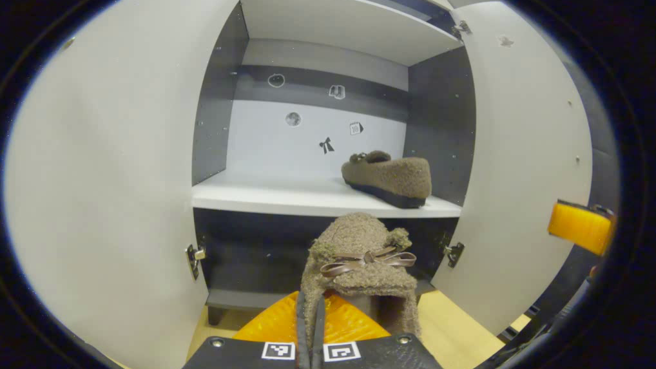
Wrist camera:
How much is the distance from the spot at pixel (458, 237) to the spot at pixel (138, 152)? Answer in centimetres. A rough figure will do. Straight line: 52cm.
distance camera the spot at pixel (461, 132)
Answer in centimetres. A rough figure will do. I'd estimate 38cm.
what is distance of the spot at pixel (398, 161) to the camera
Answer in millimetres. Close to 323mm.
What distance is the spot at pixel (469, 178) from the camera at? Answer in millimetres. Approximately 362mm.
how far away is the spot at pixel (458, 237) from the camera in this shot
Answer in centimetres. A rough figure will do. I'd say 36cm.
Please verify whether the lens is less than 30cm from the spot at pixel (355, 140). No
